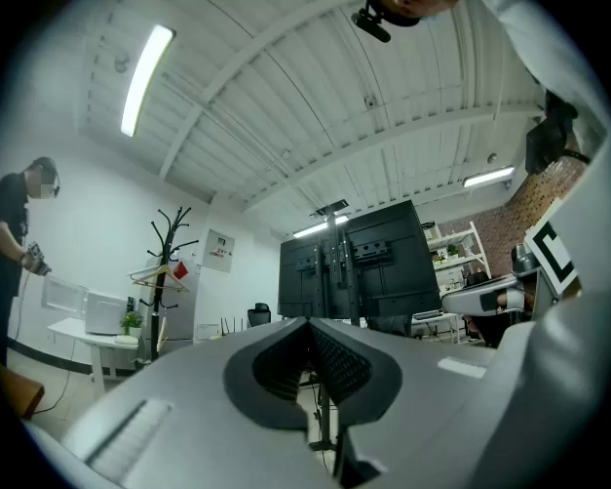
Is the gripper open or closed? It looks open.
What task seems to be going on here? No clear task can be made out, as the gripper is just pointed up toward the room with nothing plainly held in it.
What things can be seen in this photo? Person, coat rack, hangers, white table, potted plant, large black screen, shelves, ceiling lights, brick-patterned wall.
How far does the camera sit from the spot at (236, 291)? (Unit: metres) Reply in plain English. The spot at (236, 291) appears at a camera distance of 2.13 metres.
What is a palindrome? A palindrome is a word or phrase that reads the same forwards and backwards, such as "level".
